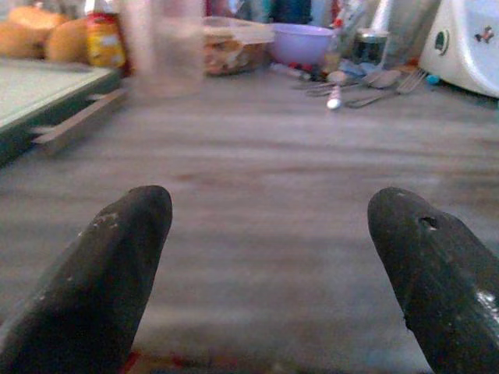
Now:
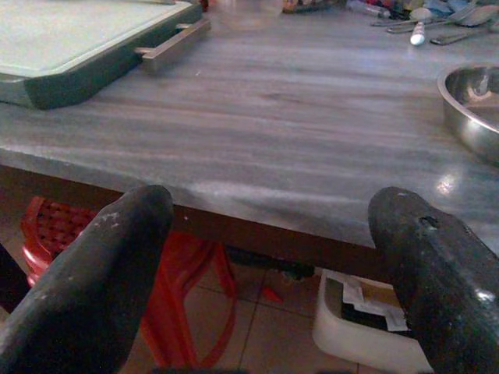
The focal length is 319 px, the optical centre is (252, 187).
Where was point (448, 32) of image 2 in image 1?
[361, 94]
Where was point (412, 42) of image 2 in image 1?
[329, 106]
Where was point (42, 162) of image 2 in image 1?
out of view
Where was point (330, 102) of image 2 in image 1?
[246, 180]
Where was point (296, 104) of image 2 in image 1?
[210, 185]
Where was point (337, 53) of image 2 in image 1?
[258, 120]
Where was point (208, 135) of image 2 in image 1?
hidden
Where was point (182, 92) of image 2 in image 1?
[83, 177]
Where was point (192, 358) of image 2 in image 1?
out of view
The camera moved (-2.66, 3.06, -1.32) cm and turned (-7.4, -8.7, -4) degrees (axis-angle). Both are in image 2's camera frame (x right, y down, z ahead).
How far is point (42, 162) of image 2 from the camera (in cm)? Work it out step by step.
Match in image 1: out of view, so can't triangulate
Depth ≈ 17.7 cm
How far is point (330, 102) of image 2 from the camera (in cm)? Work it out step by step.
Match in image 1: (246, 180)
Lens distortion: small
With the camera's turn undone = (246, 180) rotated by (7.4, 8.7, 4) degrees = (297, 139)
Parallax in y = 139 − 102 = 37 px
Pixels from centre = 139 − 187 = -48 px
Depth = (focal length × move down − pixels from centre × move ahead) / parallax = (319 × 3.06 − (-48) × (-1.32)) / 37 = (976.14 − 63.36) / 37 = 912.78 / 37 = 24.7 cm
